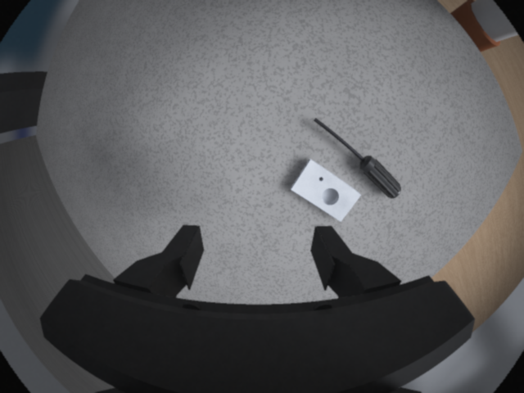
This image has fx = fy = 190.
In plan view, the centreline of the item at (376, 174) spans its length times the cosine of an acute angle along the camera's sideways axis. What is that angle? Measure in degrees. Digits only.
35
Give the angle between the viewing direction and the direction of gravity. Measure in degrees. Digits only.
22
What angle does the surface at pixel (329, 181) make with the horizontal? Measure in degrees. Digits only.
0
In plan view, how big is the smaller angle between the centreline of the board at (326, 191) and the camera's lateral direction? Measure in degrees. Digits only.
30
